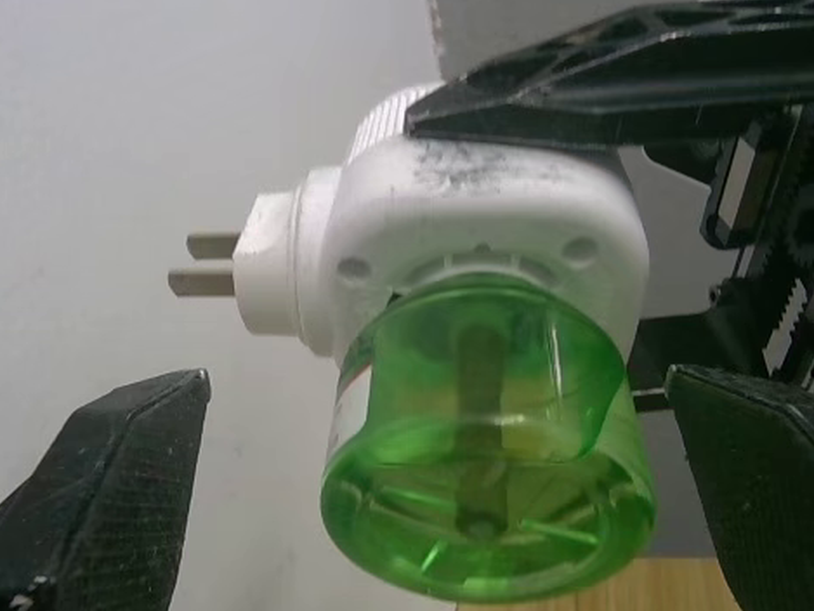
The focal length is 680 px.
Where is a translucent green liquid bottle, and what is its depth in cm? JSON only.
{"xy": [490, 479], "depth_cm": 8.6}
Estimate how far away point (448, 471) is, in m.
0.086
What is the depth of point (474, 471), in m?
0.085
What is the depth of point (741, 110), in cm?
9.5
